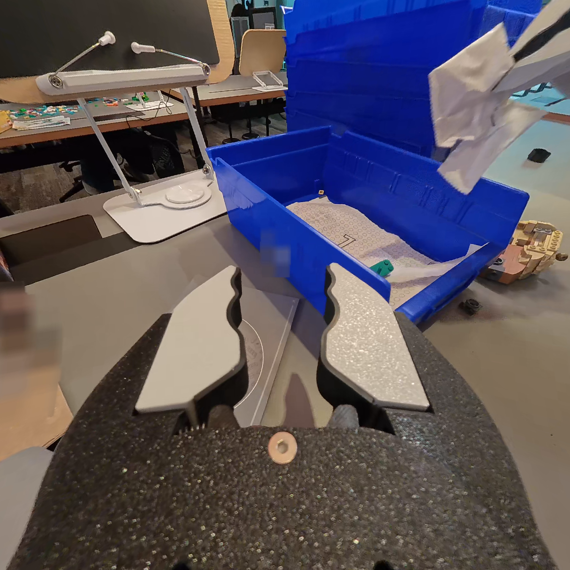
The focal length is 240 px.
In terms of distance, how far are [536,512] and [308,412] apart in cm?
15.2

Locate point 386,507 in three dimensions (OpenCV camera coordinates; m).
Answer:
(0.018, 0.039, 0.042)

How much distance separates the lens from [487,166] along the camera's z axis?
0.762 ft

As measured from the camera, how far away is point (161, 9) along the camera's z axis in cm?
31.0

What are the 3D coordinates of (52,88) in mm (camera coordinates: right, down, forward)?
(-260, -219, 267)

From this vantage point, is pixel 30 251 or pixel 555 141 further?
pixel 555 141

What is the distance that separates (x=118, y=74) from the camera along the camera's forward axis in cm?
29.2

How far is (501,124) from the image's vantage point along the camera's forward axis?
227 mm

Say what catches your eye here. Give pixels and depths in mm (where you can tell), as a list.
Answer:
- white folding stand (148,197): 398 mm
- tan brick model (536,250): 275 mm
- clear plastic sheet (271,339)
- held bag (472,101): 211 mm
- bin (265,197): 219 mm

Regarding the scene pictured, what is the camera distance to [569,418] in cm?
18.8

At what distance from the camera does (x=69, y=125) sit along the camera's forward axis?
44.52 inches

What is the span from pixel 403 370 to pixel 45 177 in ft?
11.369

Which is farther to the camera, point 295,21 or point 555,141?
point 555,141

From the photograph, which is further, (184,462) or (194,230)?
(194,230)

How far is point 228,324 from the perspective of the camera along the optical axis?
0.086 metres

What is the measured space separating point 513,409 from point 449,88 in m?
0.267

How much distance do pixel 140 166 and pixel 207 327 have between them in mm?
2427

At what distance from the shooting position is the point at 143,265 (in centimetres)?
29.9
